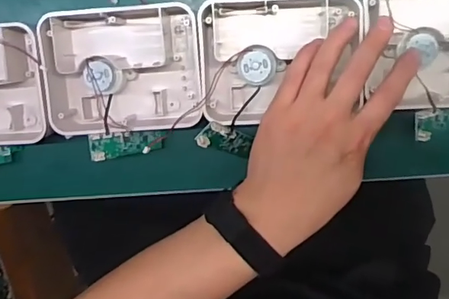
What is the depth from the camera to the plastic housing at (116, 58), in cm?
39.2
